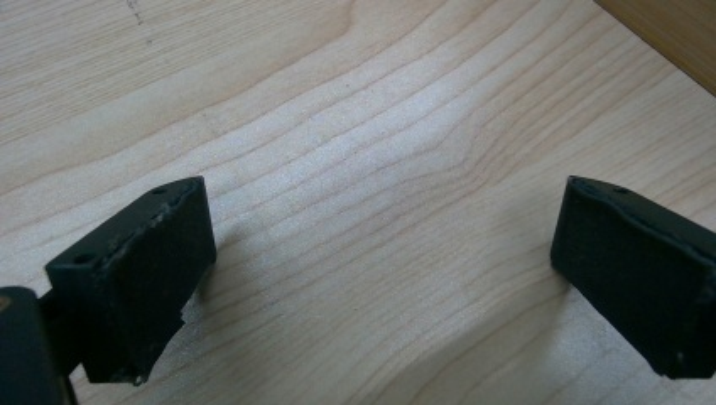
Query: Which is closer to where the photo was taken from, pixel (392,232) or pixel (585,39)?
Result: Pixel (392,232).
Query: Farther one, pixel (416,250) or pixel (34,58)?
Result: Pixel (34,58).
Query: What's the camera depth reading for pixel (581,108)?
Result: 11.4 centimeters.
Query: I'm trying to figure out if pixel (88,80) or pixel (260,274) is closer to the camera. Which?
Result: Pixel (260,274).
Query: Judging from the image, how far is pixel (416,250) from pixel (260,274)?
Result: 4.0 centimeters.
